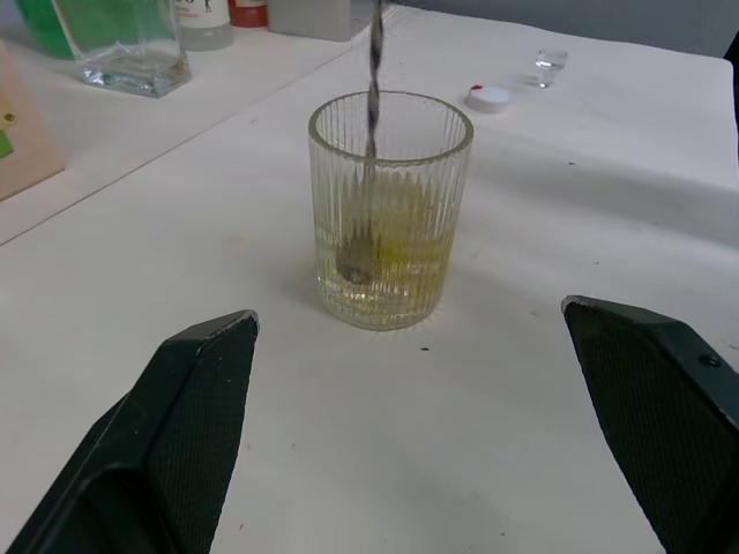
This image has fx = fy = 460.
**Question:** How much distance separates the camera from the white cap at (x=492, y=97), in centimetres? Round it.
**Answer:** It's 41 cm away.

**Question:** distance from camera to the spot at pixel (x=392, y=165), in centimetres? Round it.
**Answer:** 17 cm.

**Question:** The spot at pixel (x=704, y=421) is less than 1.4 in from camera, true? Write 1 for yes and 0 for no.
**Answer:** 0

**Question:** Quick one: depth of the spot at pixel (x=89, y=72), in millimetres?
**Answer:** It's roughly 411 mm from the lens.

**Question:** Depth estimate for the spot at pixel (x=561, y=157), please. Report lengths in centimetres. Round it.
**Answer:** Close to 35 cm.

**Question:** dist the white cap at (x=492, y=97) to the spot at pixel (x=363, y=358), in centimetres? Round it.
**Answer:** It comes to 30 cm.

